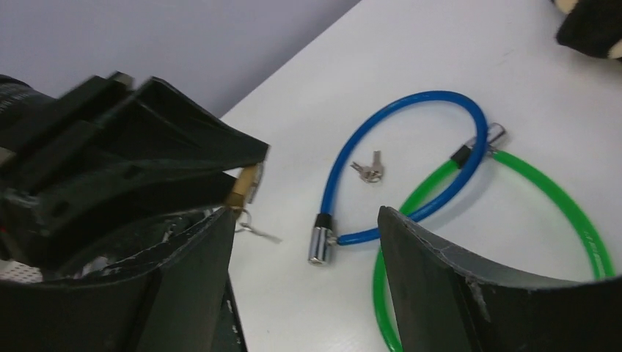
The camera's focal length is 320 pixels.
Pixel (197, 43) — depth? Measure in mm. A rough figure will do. 585
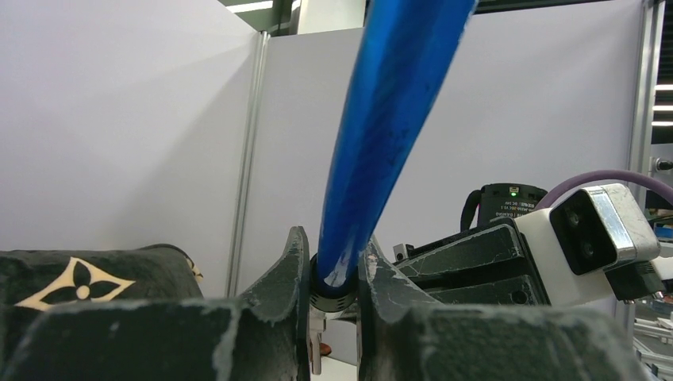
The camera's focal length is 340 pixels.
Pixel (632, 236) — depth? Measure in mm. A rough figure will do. 169
